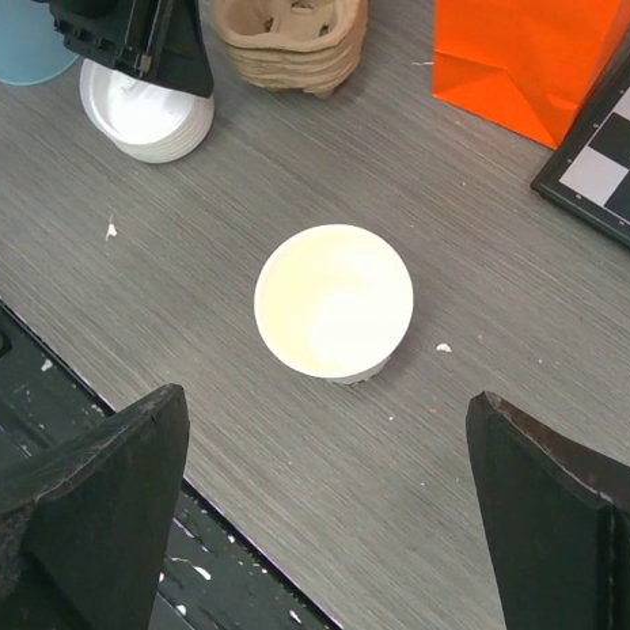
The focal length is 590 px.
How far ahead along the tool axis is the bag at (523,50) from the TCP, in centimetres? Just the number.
30.6
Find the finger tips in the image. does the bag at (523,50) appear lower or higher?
higher
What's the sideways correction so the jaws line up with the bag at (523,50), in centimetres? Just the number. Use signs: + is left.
-12.6
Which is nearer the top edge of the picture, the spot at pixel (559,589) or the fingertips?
the fingertips
